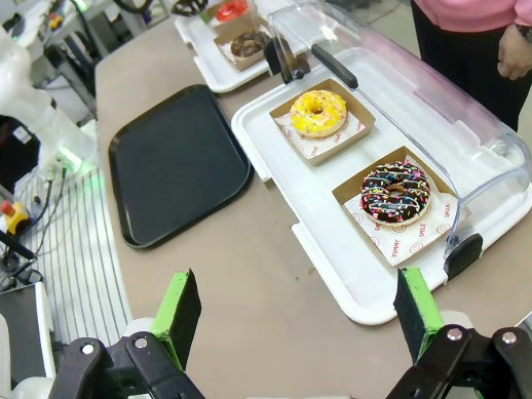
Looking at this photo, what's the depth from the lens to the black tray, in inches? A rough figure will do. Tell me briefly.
Maybe 26 inches.

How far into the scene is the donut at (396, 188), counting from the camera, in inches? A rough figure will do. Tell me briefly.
Maybe 19 inches.

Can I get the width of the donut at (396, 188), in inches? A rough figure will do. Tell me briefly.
4 inches

